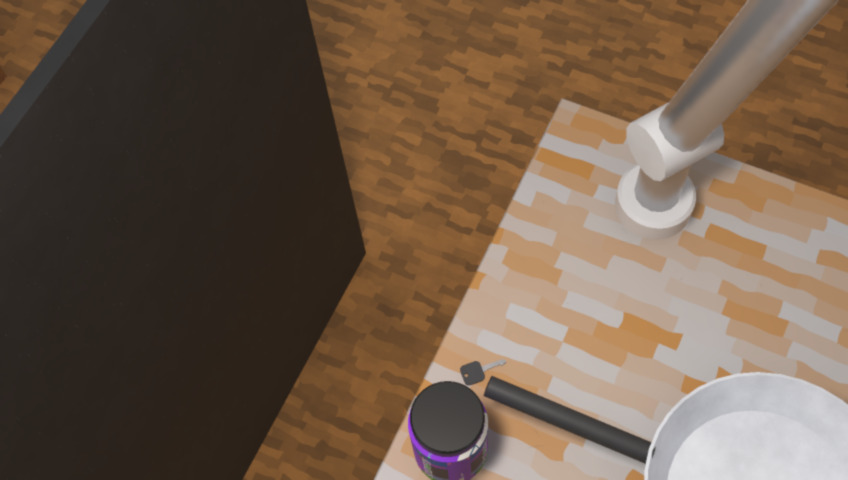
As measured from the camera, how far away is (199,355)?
1427mm

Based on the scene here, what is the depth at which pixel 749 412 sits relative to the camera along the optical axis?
104.5 cm

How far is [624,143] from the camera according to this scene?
1.197 m

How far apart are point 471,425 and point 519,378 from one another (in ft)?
0.495

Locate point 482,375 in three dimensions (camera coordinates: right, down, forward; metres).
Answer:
(0.061, 0.142, 1.078)

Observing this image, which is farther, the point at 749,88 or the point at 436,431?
the point at 436,431

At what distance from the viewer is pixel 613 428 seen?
99.8cm

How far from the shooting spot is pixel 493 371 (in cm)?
108.3

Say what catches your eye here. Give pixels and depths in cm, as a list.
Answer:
- jar (448, 431): 93.9 cm

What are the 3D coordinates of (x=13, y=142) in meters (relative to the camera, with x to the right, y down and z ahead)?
(-0.353, -0.084, 0.885)

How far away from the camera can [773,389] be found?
3.370 feet

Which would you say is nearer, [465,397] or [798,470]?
[465,397]

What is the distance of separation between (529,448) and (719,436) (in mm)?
191

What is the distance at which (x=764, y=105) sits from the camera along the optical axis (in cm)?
209.0

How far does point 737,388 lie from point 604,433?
0.487ft

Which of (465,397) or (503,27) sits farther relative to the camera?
(503,27)

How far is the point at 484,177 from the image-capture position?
2050 mm

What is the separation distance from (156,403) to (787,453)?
30.96 inches
